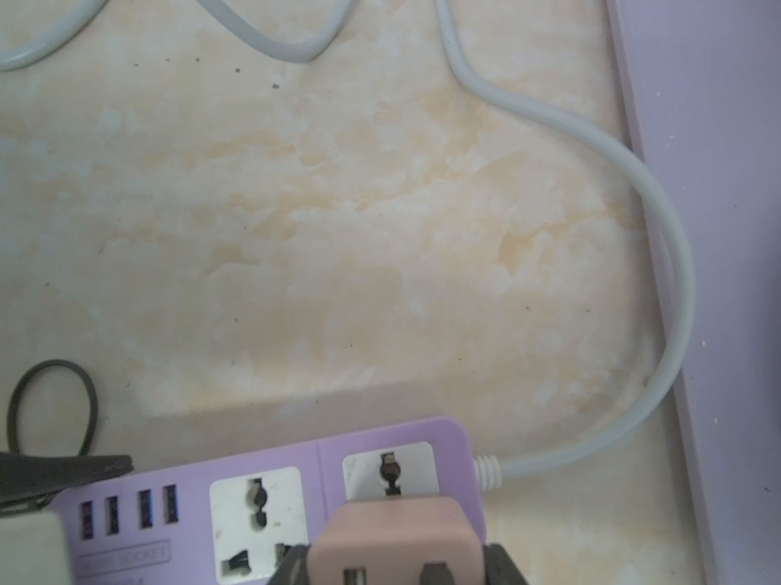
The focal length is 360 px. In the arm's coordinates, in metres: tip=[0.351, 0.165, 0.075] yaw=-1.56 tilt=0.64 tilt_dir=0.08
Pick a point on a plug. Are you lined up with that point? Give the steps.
Plug: pixel (396, 557)
Spot straight below the gripper: (398, 539)
Offset right in the picture ~ 0.001 m
Offset up in the picture ~ 0.004 m
Picture right, in the arm's axes = (cos(yaw), sin(yaw)) = (cos(-1.56), sin(-1.56)) = (0.011, -1.000)
Picture up, in the arm's axes = (-sin(yaw), cos(yaw)) = (1.000, 0.011)
Move = offset right * picture right + offset up * picture up = 0.001 * (0.011, -1.000) + 0.004 * (1.000, 0.011) = (0.004, -0.001) m
Target = tip + move = (0.351, 0.165) + (0.004, -0.001) = (0.355, 0.164) m
Distance to move = sqrt(0.004**2 + (-0.001)**2) = 0.004 m
Lined up (within 0.02 m)? 0.004 < 0.02, so yes
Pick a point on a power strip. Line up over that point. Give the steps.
Power strip: pixel (180, 536)
Spot straight below the gripper: (398, 539)
Offset right in the picture ~ -0.072 m
Offset up in the picture ~ -0.007 m
Picture right, in the arm's axes = (cos(yaw), sin(yaw)) = (cos(-1.56), sin(-1.56)) = (0.011, -1.000)
Picture up, in the arm's axes = (-sin(yaw), cos(yaw)) = (1.000, 0.011)
Move = offset right * picture right + offset up * picture up = -0.072 * (0.011, -1.000) + (-0.007) * (1.000, 0.011) = (-0.008, 0.072) m
Target = tip + move = (0.351, 0.165) + (-0.008, 0.072) = (0.343, 0.237) m
Distance to move = sqrt((-0.008)**2 + 0.072**2) = 0.072 m
Lined up before moving (within 0.02 m)? 0.072 >= 0.02, so no
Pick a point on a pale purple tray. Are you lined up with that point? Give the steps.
Pale purple tray: pixel (776, 131)
Spot straight below the gripper: (398, 539)
Offset right in the picture ~ 0.174 m
Offset up in the picture ~ 0.152 m
Picture right, in the arm's axes = (cos(yaw), sin(yaw)) = (cos(-1.56), sin(-1.56)) = (0.011, -1.000)
Picture up, in the arm's axes = (-sin(yaw), cos(yaw)) = (1.000, 0.011)
Move = offset right * picture right + offset up * picture up = 0.174 * (0.011, -1.000) + 0.152 * (1.000, 0.011) = (0.154, -0.172) m
Target = tip + move = (0.351, 0.165) + (0.154, -0.172) = (0.505, -0.007) m
Distance to move = sqrt(0.154**2 + (-0.172)**2) = 0.231 m
Lined up (within 0.02 m)? 0.231 >= 0.02, so no
